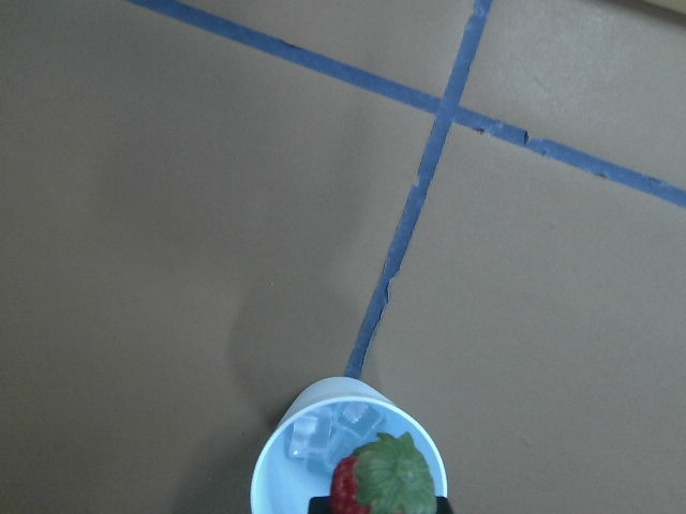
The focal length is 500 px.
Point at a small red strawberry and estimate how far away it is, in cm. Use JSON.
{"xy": [384, 479], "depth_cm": 13.7}
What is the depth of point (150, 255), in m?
0.272
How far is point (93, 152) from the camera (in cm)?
27.1
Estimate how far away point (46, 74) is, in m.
0.270
